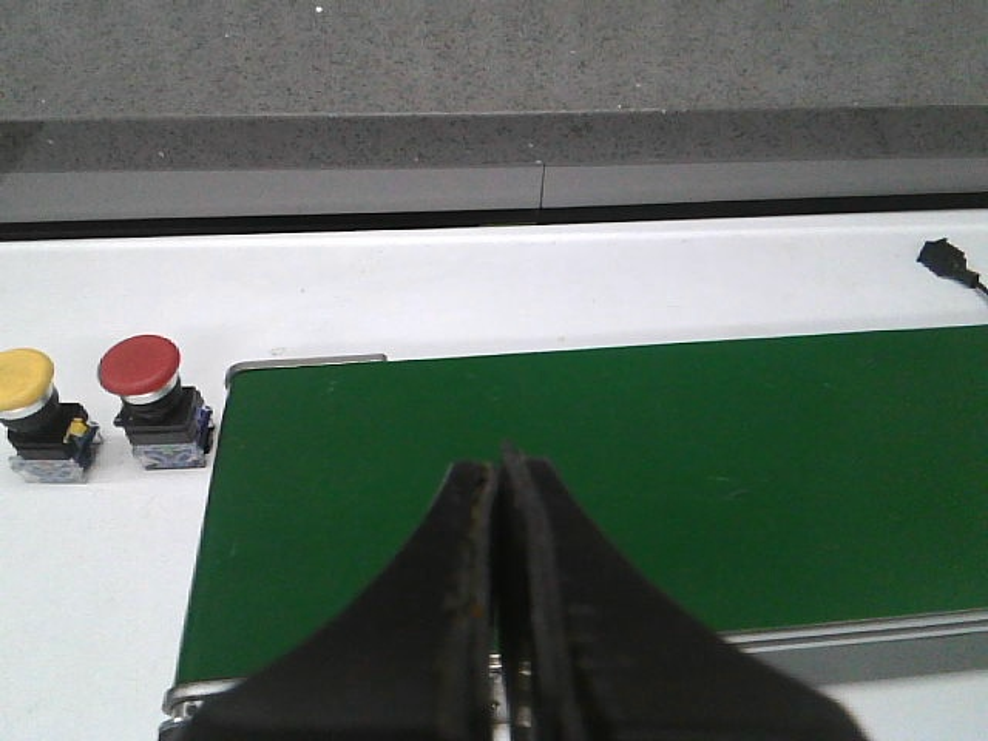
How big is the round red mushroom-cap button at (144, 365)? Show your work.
Real size ≈ 3.7 cm
Opposite edges: (99, 365), (178, 365)
Apparent size = 178 − 99 = 79 px
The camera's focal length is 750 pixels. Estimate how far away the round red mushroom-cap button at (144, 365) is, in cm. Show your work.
Depth = focal length × real size / apparent size = 750 × 3.7 / 79 = 35.1 cm
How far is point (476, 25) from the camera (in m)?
0.577
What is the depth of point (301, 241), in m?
0.550
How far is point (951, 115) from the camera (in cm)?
51.7
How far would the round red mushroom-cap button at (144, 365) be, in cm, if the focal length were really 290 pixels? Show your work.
Depth = focal length × real size / apparent size = 290 × 3.7 / 79 = 13.6 cm
